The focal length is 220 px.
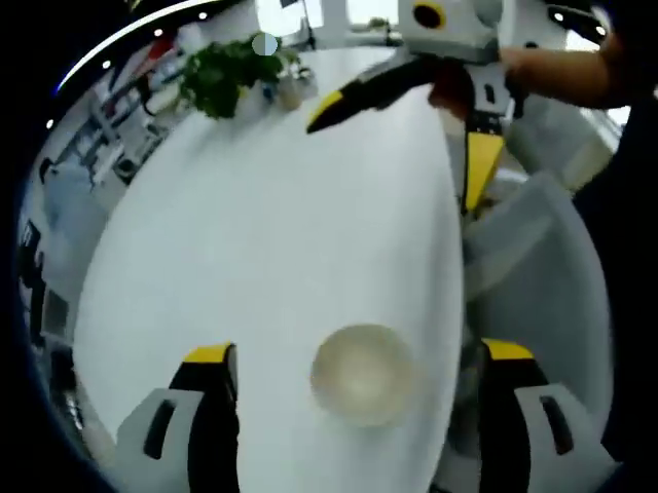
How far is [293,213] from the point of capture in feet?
1.106

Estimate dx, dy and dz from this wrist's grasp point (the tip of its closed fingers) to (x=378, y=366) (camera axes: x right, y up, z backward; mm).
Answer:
(21, -26, -8)

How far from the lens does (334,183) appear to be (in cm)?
36.2

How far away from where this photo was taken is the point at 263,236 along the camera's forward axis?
0.321m

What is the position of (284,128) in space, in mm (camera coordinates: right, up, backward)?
(-174, 318, -478)

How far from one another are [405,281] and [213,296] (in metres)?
0.280

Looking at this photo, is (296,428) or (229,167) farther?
(229,167)

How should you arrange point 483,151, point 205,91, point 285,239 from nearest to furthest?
1. point 483,151
2. point 285,239
3. point 205,91

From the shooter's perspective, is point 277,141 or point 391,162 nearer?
point 391,162

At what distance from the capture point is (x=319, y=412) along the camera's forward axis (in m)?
0.201

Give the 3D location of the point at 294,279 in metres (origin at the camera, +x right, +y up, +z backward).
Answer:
(-0.076, -0.036, -0.283)

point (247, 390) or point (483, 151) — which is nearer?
point (483, 151)

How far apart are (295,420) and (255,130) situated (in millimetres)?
648

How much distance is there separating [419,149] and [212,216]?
1.418 feet

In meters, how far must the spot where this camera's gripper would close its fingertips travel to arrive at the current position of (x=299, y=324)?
0.149

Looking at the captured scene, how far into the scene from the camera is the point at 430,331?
9.36 inches

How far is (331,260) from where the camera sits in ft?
0.960

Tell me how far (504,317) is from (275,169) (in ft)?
1.499

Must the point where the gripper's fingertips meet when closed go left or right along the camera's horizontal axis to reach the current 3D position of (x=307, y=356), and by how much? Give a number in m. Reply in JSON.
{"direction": "left", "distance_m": 0.050}

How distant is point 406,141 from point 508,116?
13.78 inches

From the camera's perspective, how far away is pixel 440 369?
21.4cm

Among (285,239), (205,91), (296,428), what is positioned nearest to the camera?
(296,428)

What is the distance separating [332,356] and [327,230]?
208 mm

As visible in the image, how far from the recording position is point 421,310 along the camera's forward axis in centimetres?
25.1

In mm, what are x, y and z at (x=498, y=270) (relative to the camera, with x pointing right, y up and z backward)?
(188, -23, -236)

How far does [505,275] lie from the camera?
22.3cm

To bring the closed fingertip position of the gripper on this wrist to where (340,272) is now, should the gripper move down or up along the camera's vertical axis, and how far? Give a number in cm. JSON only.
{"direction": "up", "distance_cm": 2.4}
